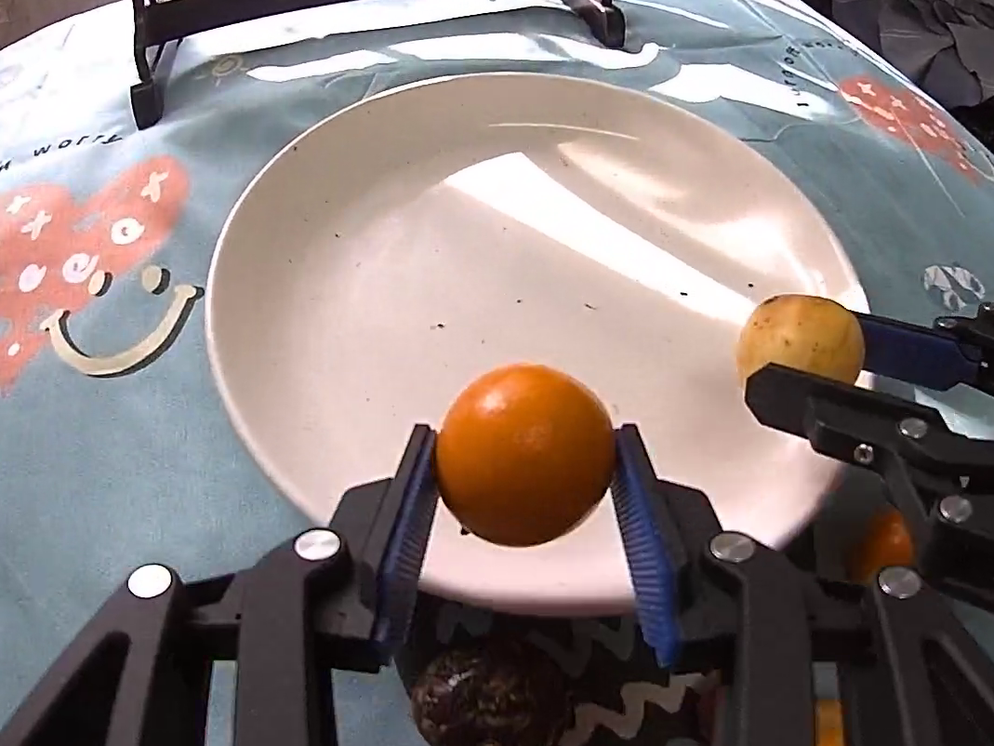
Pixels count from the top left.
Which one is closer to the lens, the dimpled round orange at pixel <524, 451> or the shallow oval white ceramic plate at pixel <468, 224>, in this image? the dimpled round orange
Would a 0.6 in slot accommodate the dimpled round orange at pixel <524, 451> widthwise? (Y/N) N
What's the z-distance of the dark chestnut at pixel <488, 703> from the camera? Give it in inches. approx. 4.8 in
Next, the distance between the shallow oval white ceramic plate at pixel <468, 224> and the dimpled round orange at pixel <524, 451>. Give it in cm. approx. 16.1 cm
